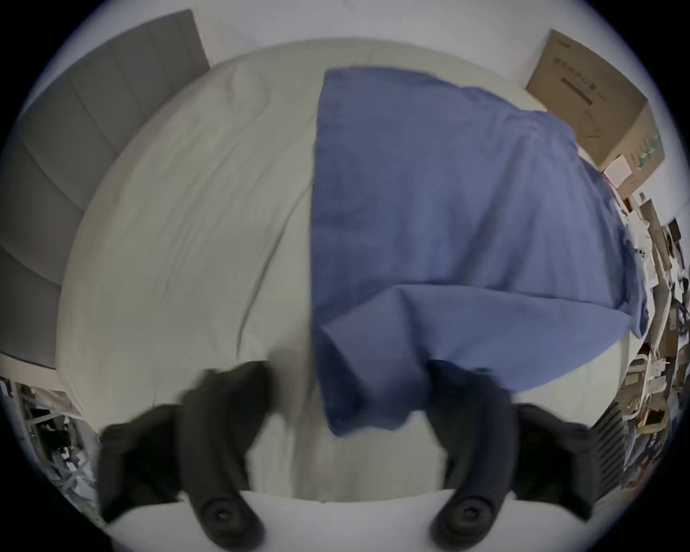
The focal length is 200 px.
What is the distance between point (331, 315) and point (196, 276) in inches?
3.97

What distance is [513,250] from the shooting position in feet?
0.392

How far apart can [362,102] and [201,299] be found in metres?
0.261

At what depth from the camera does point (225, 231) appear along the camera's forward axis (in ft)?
0.428

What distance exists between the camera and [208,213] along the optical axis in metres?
0.137

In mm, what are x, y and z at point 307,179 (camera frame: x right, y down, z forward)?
(-29, -74, 143)

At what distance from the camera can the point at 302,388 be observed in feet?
0.335

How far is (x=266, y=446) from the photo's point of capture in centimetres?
8.9

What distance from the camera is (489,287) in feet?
0.369

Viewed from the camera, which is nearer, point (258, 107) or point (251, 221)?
point (251, 221)

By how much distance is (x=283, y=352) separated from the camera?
108 mm

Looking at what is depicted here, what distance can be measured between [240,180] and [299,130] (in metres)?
0.079

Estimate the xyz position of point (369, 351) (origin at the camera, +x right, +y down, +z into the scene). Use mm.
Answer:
(13, 40, 104)

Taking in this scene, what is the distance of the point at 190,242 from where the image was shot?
13.0 cm

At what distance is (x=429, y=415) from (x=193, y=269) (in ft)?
0.585

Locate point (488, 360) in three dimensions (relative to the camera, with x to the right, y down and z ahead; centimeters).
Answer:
(9.2, 5.4, 10.4)

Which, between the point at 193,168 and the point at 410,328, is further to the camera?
the point at 193,168

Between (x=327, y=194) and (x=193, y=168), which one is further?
(x=193, y=168)

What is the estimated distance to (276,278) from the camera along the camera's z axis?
12.0 centimetres

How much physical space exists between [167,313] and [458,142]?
30.3 cm

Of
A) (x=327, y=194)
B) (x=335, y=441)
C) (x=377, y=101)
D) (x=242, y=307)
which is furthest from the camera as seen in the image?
(x=377, y=101)

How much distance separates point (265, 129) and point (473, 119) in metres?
0.262

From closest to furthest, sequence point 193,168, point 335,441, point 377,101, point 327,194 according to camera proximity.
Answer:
point 335,441 → point 327,194 → point 193,168 → point 377,101
